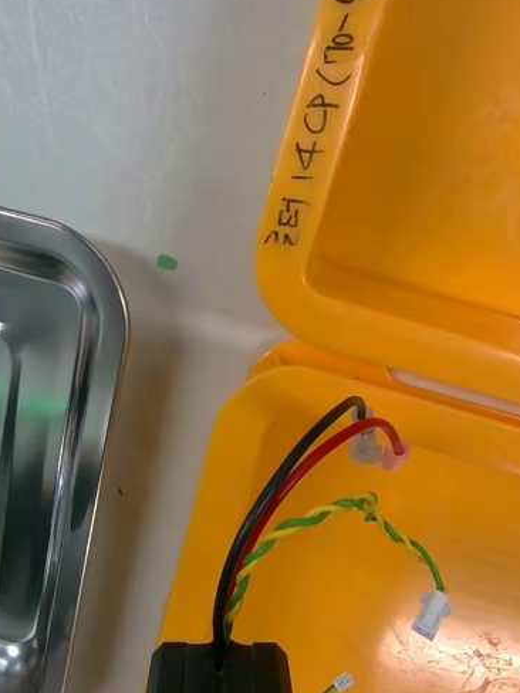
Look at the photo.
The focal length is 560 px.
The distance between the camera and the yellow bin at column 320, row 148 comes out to 15.5 cm.
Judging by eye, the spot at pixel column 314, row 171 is 15.7 cm from the camera.
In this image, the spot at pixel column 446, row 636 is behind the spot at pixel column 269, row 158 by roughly 4.0 cm.
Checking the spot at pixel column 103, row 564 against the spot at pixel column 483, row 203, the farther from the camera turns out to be the spot at pixel column 103, row 564.
